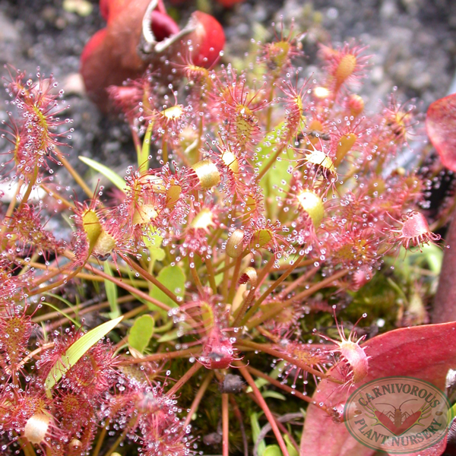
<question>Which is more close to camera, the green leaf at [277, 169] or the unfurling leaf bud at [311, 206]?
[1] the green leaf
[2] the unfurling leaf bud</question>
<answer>2</answer>
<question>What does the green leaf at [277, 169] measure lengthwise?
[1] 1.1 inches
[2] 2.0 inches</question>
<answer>1</answer>
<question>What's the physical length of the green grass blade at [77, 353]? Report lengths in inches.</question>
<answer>0.9 inches</answer>
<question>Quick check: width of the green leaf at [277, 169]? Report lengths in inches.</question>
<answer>0.4 inches</answer>
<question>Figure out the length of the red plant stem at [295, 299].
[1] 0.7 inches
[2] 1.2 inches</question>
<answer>2</answer>
